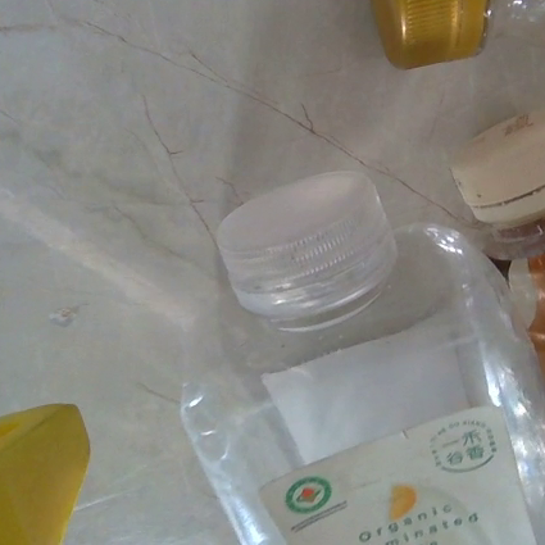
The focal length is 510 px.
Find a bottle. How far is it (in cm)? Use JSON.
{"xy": [304, 441], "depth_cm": 11.9}
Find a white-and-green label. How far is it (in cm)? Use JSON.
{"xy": [435, 484], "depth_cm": 12.4}
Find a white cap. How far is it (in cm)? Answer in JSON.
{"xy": [527, 163], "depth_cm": 11.9}
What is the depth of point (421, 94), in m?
0.140
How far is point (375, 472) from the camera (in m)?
0.121
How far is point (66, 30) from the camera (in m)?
0.124
